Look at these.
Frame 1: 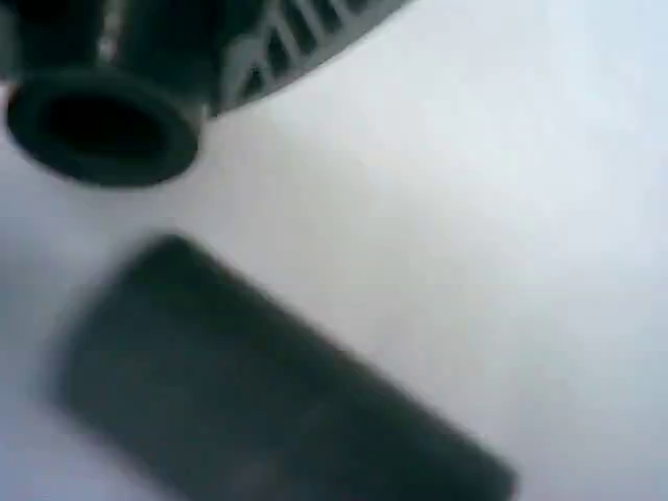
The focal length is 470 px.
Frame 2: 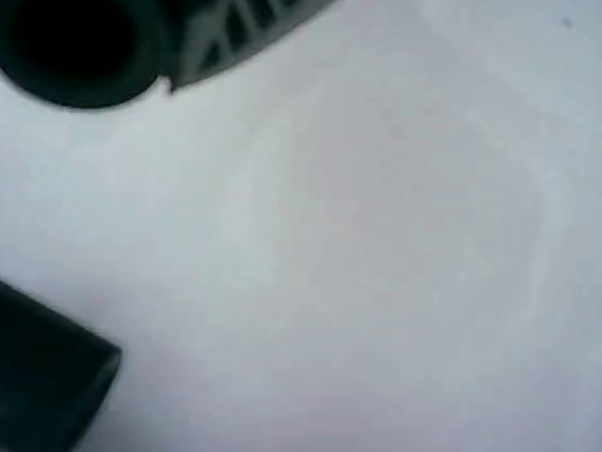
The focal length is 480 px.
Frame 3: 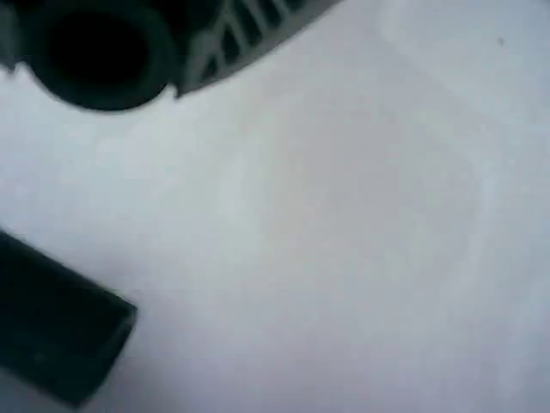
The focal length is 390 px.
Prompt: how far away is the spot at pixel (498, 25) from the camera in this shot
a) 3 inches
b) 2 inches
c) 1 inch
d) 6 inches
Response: d) 6 inches

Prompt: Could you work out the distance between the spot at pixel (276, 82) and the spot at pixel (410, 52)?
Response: 2 inches

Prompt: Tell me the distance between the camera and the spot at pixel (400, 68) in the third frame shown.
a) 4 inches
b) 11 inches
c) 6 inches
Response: c) 6 inches

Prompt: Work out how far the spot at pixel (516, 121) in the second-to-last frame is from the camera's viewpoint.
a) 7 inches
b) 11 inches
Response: a) 7 inches

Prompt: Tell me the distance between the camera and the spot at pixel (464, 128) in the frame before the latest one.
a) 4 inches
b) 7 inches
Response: b) 7 inches

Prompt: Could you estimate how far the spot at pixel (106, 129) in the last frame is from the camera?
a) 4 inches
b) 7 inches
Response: b) 7 inches

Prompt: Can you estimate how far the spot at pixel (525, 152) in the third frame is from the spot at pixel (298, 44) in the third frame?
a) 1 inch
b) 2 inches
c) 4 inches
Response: c) 4 inches

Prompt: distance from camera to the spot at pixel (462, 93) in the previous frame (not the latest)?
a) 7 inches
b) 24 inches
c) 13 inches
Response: a) 7 inches

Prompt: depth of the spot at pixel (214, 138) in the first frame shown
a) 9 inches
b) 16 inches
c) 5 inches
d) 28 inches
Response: c) 5 inches

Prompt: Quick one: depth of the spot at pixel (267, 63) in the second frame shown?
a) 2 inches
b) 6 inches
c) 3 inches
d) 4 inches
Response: b) 6 inches

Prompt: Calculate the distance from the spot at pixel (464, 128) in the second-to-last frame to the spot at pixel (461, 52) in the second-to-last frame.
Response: 1 inch

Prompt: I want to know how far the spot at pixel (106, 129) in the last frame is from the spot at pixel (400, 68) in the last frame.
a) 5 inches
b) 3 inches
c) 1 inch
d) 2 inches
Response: a) 5 inches

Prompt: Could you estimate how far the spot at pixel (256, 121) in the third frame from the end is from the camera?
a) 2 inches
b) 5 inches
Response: b) 5 inches

